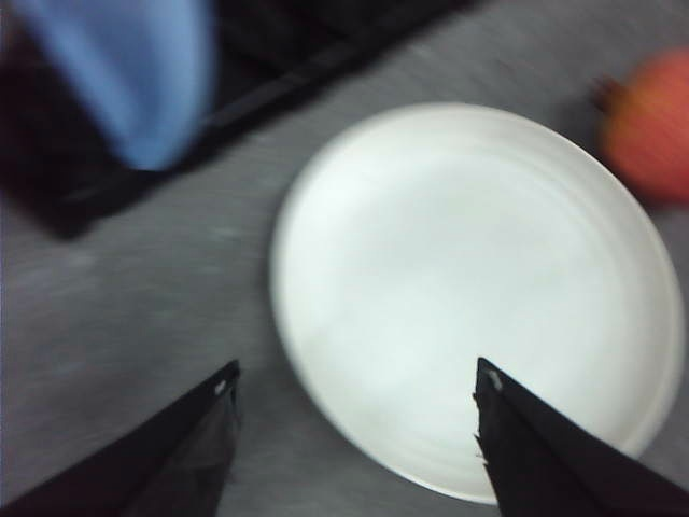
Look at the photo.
The spot at (x=131, y=100) is less than 10 centimetres from camera, true? (yes/no)
no
The spot at (x=57, y=210) is how far from the camera, in cm? A rough figure will do. Number only.
26
Looking at this photo, what's the depth of the spot at (x=398, y=200), in cm? A rough figure will do. Number only.
29
Give me the depth of the spot at (x=120, y=197). (in cm) A rough figure will do. Number only.
28
How far is the spot at (x=398, y=200) to the spot at (x=120, y=197), in cm? A rough figure will do. Number only.
16
Camera distance of the spot at (x=403, y=195), in cm? A rough figure will do. Number only.
29
